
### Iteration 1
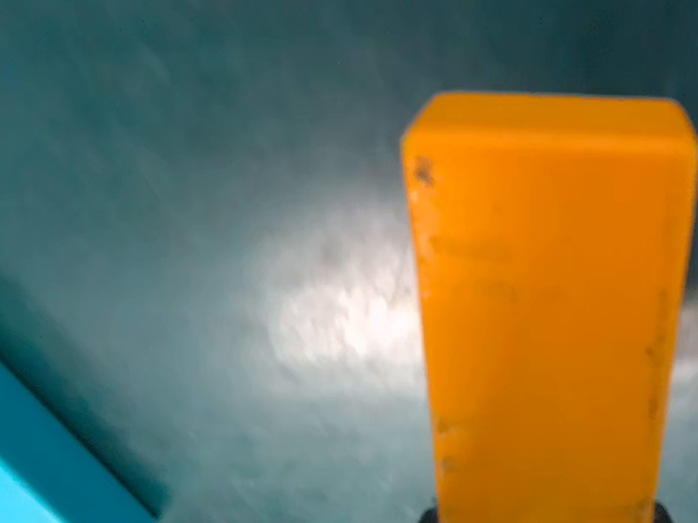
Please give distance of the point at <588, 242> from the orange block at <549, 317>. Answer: Best guess: 1.0 cm.
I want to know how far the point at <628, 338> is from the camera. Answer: Close to 6.2 cm.
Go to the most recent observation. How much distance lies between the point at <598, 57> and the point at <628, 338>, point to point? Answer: It comes to 5.4 cm.

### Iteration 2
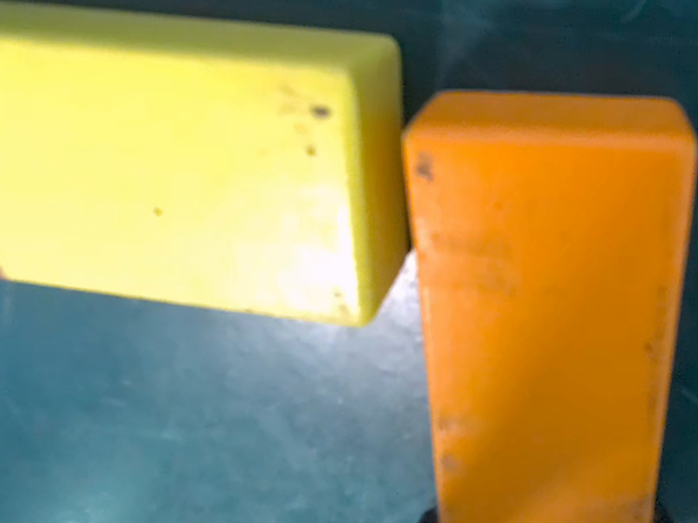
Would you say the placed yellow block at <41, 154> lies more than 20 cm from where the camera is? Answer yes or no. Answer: No.
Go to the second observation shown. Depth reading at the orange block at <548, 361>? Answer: The camera is 6.4 cm from the orange block at <548, 361>.
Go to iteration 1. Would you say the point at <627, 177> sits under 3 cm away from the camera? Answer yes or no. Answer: No.
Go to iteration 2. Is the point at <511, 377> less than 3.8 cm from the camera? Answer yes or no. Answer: No.
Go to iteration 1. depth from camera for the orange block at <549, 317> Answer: About 6.3 cm.
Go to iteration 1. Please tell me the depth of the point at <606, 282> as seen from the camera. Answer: About 5.9 cm.
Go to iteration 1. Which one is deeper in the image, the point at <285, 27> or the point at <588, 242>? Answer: The point at <285, 27> sits farther back.
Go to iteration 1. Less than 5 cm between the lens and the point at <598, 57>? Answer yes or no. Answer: No.
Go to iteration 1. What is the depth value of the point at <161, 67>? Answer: Looks like 12.4 cm.
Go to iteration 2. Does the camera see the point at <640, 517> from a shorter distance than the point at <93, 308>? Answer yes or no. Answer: Yes.
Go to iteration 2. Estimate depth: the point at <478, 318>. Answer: The depth is 6.4 cm.
